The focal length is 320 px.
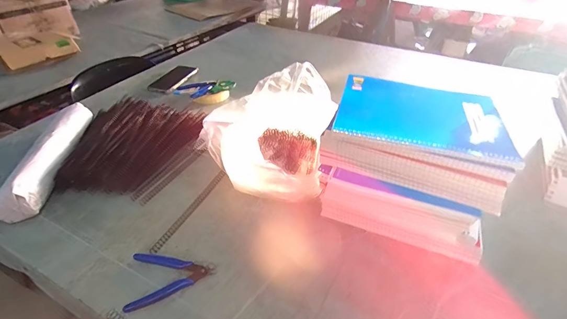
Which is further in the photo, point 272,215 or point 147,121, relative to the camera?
point 147,121

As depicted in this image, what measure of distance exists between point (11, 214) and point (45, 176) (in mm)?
78

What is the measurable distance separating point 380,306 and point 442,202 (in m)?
0.169

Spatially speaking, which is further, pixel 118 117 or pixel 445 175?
pixel 118 117

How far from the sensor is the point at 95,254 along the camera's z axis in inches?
19.61

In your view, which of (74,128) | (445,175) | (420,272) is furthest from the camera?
(74,128)

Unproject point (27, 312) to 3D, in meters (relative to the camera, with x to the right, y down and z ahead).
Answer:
(-1.091, 0.653, 1.346)

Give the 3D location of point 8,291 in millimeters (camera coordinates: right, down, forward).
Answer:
(-1222, 587, 1402)

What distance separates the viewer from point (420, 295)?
0.450 meters

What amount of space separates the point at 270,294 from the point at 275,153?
31.6cm

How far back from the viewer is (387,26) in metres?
1.882

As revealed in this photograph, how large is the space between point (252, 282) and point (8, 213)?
17.23 inches

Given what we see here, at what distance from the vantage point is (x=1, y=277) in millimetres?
1415

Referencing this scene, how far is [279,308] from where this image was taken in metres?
0.432

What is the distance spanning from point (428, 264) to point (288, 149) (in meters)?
0.348

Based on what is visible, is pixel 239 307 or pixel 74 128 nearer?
pixel 239 307

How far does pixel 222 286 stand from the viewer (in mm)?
455

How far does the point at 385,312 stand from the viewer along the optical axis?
0.431m

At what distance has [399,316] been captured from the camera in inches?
16.79

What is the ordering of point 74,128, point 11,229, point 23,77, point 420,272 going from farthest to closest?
point 23,77 → point 74,128 → point 11,229 → point 420,272

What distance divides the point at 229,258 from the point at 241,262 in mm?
20

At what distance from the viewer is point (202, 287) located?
1.490 feet

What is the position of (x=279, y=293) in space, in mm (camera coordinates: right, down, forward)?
(-6, 191, 448)
